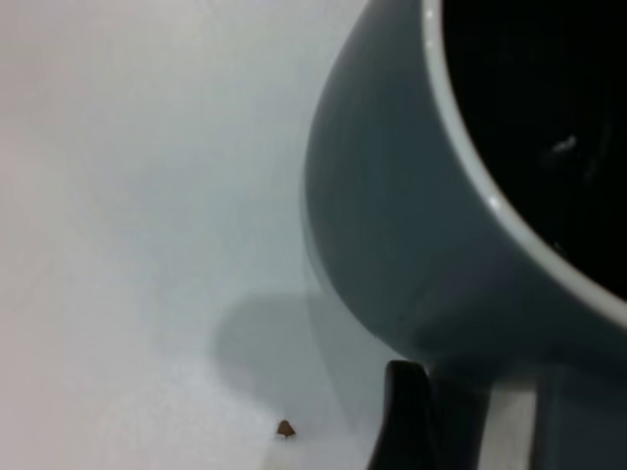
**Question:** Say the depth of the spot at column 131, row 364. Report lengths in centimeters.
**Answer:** 16.8 centimeters.

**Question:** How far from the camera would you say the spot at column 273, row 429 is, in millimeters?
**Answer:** 174 millimeters.

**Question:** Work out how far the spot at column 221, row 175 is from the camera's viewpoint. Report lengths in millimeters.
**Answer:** 181 millimeters.

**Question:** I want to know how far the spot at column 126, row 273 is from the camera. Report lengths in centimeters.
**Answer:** 17.1 centimeters.

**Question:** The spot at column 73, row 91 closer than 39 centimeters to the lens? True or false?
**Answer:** True.

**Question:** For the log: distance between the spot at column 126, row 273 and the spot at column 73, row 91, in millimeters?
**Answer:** 56 millimeters.

